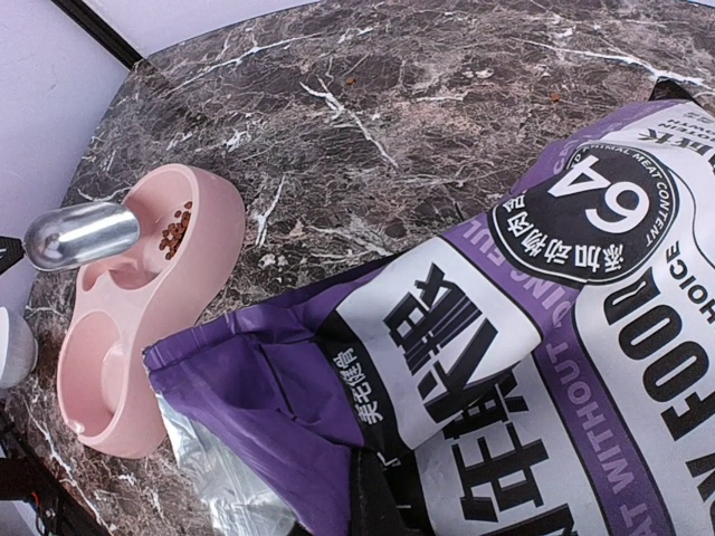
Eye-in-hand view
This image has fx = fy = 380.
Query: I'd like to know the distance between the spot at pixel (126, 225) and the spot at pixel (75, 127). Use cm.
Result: 45
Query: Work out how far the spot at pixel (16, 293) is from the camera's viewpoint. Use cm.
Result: 48
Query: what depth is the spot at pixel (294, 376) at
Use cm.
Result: 10
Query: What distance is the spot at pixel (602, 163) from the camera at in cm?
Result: 10
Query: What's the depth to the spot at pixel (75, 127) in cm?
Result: 57
